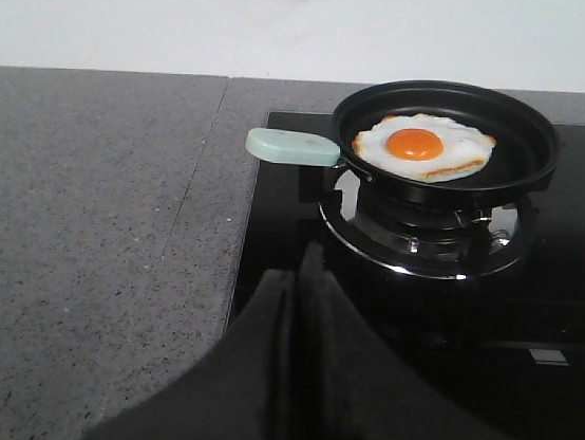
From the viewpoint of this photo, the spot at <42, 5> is 62.5 cm away.
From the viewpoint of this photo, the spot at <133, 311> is 35.6 cm away.
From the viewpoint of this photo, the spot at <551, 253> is 40.5 cm away.
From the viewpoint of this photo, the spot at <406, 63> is 64.6 cm away.
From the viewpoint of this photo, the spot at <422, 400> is 6.9 cm away.
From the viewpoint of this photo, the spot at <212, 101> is 61.0 cm away.
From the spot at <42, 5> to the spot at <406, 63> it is 45.1 cm.
